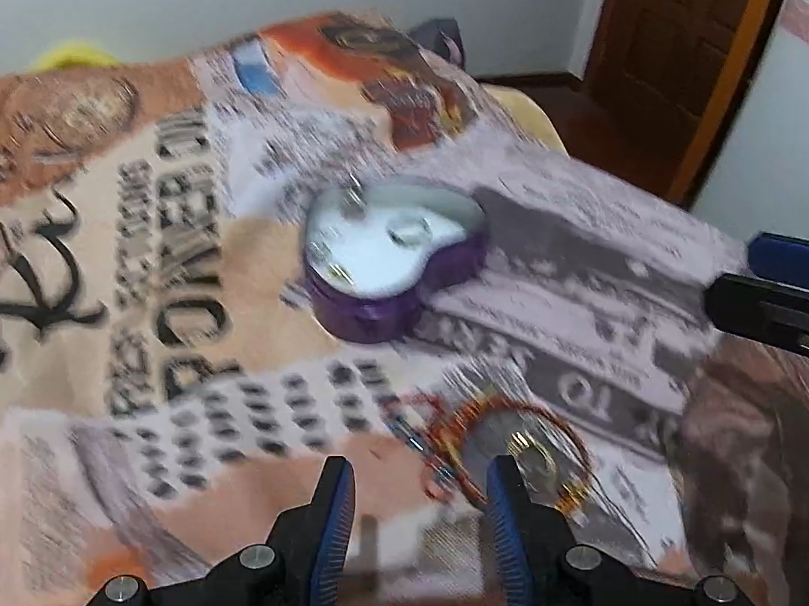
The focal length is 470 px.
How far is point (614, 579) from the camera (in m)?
0.066
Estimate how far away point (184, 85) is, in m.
0.502
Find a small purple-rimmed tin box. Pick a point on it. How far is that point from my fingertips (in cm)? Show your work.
Where the fingertips would meet: at (422, 474), depth ≈ 13.1 cm
Small purple-rimmed tin box: at (385, 243), depth ≈ 23.4 cm
Ahead = object depth − fingertip depth = 23.4 − 13.1 = 10.3 cm
Right of the fingertips ≈ -1.9 cm
Down from the fingertips ≈ -9.1 cm
Straight-line distance = √(ahead² + right² + down²) = √(10.3² + (-1.9)² + (-9.1)²) = 13.9 cm
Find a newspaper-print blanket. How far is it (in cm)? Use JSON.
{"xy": [130, 387], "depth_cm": 18.6}
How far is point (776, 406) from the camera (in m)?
0.192
